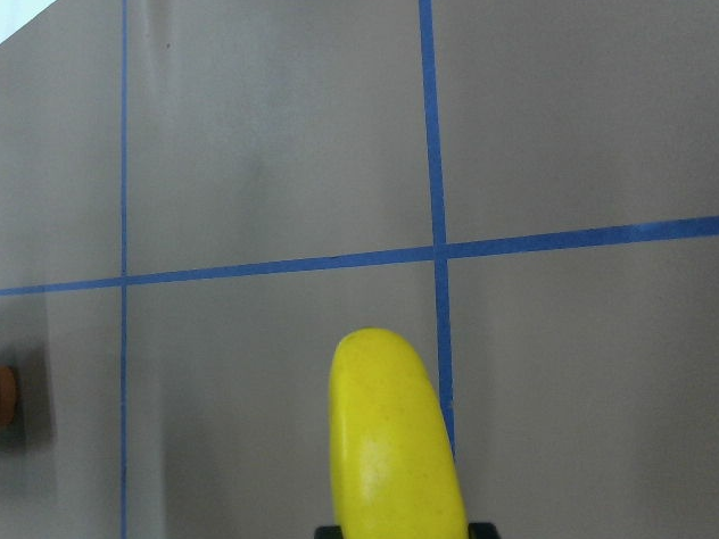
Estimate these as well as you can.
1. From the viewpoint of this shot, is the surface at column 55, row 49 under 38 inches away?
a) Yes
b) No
a)
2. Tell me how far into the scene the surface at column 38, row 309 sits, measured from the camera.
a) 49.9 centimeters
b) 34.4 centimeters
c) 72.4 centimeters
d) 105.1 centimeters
c)
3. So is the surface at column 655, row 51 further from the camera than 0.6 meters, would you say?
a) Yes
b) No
b)
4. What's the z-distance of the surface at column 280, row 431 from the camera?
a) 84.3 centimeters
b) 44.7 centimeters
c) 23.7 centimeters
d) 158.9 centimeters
b)
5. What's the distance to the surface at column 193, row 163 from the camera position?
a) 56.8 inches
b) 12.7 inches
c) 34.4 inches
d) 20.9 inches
d)
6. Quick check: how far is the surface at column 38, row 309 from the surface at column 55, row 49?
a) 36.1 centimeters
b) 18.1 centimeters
a)
